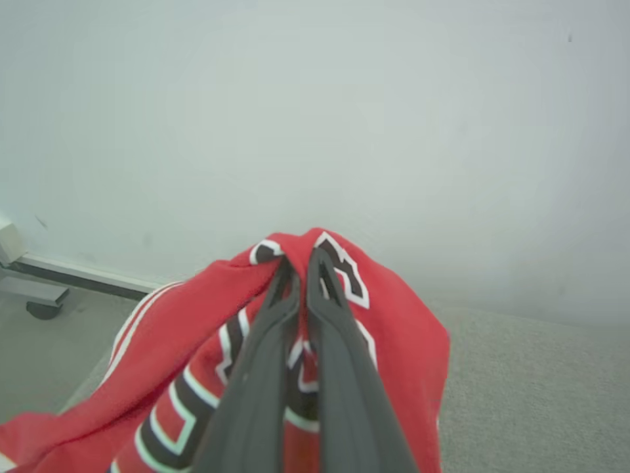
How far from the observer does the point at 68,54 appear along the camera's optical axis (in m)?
0.366

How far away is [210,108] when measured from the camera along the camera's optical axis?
0.379 meters

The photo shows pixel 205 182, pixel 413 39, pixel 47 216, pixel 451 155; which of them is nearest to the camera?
pixel 413 39

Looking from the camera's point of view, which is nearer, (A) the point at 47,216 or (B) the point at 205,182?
(B) the point at 205,182

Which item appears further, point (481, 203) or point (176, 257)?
point (176, 257)

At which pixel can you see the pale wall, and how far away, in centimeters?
(339, 98), 35.3 centimeters

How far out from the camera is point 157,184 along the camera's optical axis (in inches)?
17.58

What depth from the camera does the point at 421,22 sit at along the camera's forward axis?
0.306m

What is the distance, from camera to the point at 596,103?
0.319 metres

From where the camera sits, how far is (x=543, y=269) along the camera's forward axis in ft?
1.395

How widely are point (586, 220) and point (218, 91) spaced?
1.511 ft

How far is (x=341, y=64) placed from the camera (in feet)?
1.100

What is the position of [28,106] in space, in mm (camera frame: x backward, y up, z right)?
(-409, 182, -401)

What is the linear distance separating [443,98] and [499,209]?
152 mm

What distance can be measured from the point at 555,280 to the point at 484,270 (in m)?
0.092

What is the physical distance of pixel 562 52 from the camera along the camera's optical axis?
0.302m

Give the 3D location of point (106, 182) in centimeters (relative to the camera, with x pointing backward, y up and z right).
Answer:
(-45.7, 8.0, -31.1)

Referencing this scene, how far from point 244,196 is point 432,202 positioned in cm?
24.5
